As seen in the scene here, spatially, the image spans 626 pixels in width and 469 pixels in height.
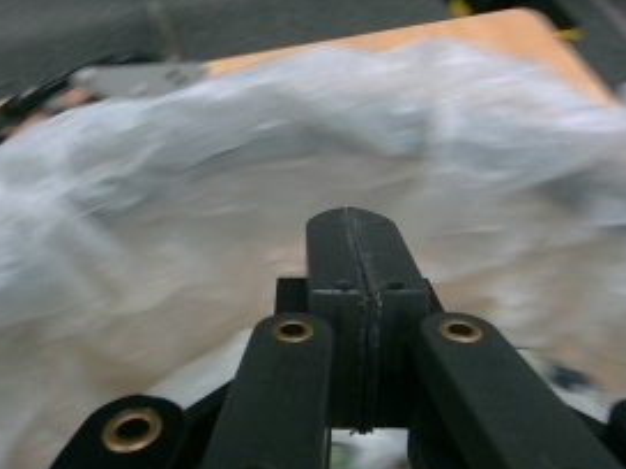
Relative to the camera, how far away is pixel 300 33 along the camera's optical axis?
4.575 feet

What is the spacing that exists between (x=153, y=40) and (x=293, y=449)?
147.2 cm

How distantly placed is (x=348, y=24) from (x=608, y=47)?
743 millimetres

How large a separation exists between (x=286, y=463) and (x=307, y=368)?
0.015 m

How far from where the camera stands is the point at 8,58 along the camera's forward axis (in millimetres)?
1276

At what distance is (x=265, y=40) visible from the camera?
1371 mm

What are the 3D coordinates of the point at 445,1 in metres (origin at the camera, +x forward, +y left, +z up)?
(1.507, -0.404, 0.714)

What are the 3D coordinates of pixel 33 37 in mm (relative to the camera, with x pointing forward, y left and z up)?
(1320, 760, 536)

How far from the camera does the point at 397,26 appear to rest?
143.7cm

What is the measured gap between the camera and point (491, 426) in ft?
0.178

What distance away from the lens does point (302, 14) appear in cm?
143.5

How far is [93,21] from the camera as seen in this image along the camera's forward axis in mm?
1365

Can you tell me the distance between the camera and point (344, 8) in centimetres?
146.2

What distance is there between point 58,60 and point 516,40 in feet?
3.898

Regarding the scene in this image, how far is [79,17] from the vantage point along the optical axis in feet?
4.499

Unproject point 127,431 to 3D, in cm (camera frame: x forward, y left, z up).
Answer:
(5.9, 2.2, -2.3)
